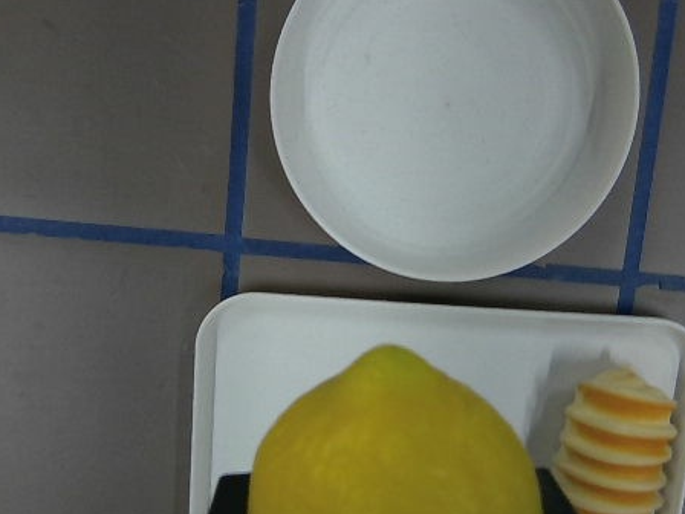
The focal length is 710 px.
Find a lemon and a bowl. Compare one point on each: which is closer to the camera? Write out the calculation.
Lemon: at (396, 497), depth: about 11.9 cm
Bowl: at (454, 84), depth: about 40.2 cm
Comparison: 11.9 < 40.2
Closer: lemon
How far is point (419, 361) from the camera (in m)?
0.147
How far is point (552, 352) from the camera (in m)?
0.432
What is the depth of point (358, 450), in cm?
12.5
